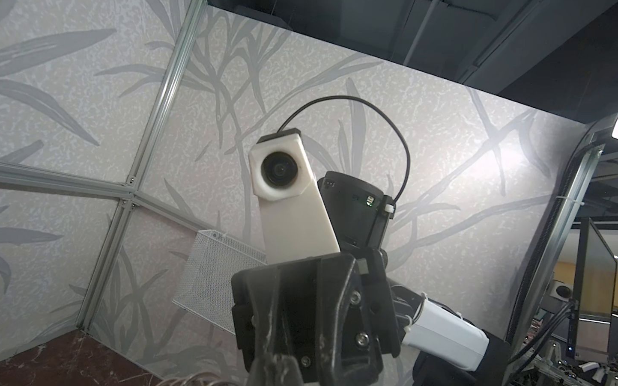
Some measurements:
Comparing how far pixel (x=171, y=218) and pixel (x=374, y=354) are from the camera, the nearer is pixel (x=374, y=354).
The distance between the lens and pixel (x=436, y=346) is 15.7 inches.
Relative to the camera, pixel (x=425, y=262) sits at a depth of 29.6 inches.
distance from pixel (x=9, y=207) to pixel (x=171, y=218) is roughly 13.5 inches
The straight-line distance between pixel (x=274, y=305) and pixel (x=374, y=354) is 2.6 inches.
